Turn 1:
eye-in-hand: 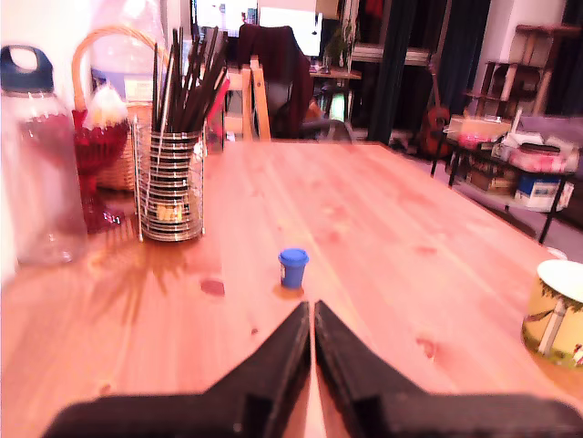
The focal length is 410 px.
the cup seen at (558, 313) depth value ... 390 millimeters
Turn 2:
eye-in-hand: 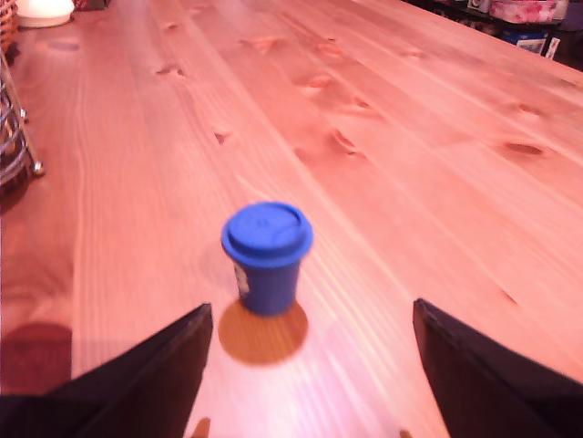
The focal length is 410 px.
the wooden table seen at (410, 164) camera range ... 285 millimeters
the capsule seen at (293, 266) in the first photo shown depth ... 471 millimeters
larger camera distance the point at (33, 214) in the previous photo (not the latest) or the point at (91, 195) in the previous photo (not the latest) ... The point at (91, 195) in the previous photo (not the latest)
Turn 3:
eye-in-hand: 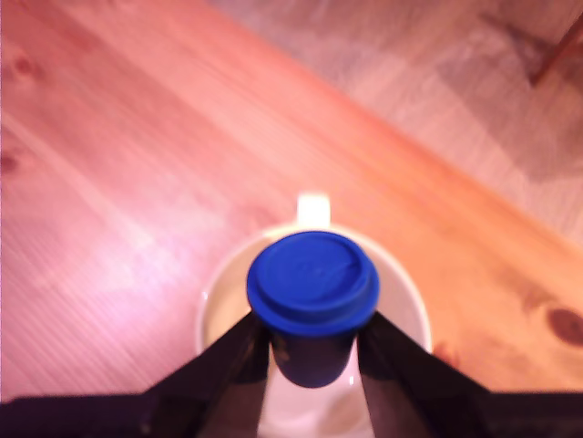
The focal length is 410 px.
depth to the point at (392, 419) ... 88 millimeters
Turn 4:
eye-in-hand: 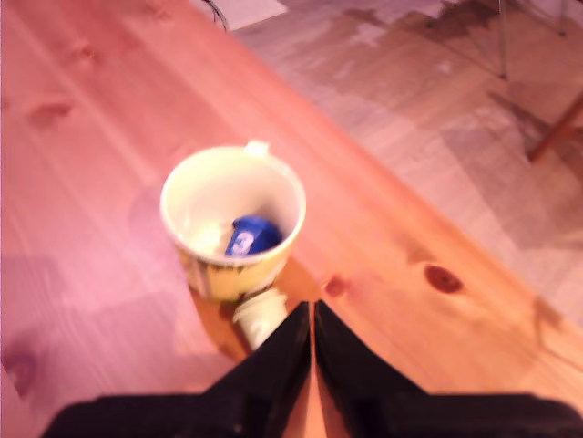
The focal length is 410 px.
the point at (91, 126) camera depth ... 352 millimeters
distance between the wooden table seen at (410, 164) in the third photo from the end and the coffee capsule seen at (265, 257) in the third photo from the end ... 170 millimeters
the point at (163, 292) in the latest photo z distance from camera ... 280 millimeters
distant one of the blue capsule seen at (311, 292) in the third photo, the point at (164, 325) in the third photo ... The point at (164, 325) in the third photo
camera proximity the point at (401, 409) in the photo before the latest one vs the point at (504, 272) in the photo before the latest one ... The point at (401, 409) in the photo before the latest one
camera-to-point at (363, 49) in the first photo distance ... 3867 millimeters
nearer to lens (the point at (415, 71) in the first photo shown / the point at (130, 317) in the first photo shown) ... The point at (130, 317) in the first photo shown
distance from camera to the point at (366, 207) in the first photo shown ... 749 millimeters
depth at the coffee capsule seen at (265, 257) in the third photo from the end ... 152 millimeters
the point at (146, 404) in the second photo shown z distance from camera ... 87 millimeters
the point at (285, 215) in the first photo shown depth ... 688 millimeters
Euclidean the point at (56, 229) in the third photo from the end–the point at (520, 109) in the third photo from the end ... 372 millimeters
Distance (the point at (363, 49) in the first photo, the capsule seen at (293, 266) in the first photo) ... 3838 millimeters
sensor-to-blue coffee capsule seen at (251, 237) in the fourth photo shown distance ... 267 millimeters
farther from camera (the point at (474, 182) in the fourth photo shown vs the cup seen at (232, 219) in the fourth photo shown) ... The point at (474, 182) in the fourth photo shown
